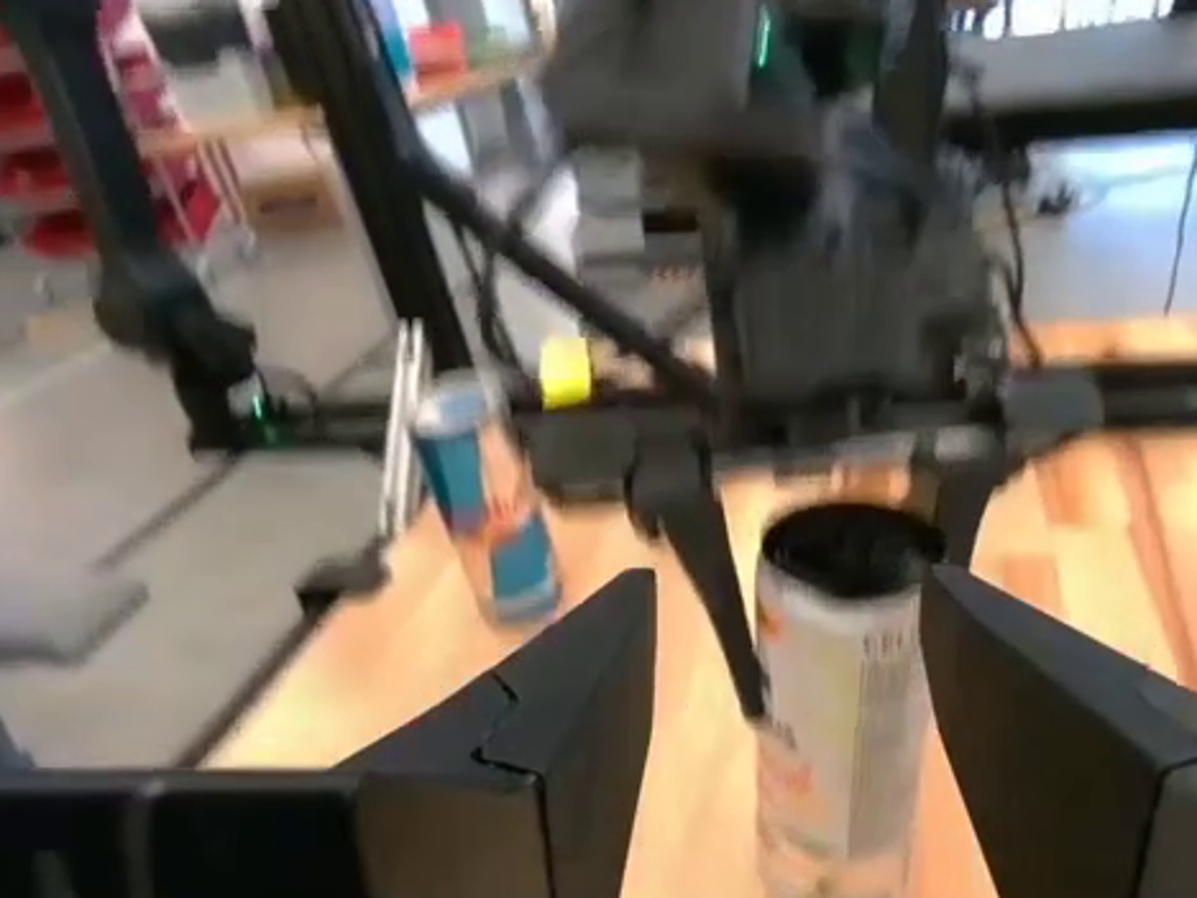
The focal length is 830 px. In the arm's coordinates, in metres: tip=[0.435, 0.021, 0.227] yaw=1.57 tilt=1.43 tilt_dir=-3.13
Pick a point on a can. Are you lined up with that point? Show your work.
Can: at (842, 681)
Spot straight below the gripper: below the image
Offset right in the image ~ 0.012 m
Offset up in the image ~ 0.086 m
Image right, in the arm's axes = (cos(yaw), sin(yaw)) = (cos(1.57), sin(1.57)) = (0.001, 1.000)
Image up, in the arm's axes = (-sin(yaw), cos(yaw)) = (-1.000, 0.001)
Move = offset right * image right + offset up * image up = 0.012 * (0.001, 1.000) + 0.086 * (-1.000, 0.001) = (-0.086, 0.012) m
Target = tip + move = (0.435, 0.021) + (-0.086, 0.012) = (0.349, 0.033) m
Length of the move = sqrt((-0.086)**2 + 0.012**2) = 0.087 m
Lined up (within 0.02 m)? 0.087 >= 0.02, so no
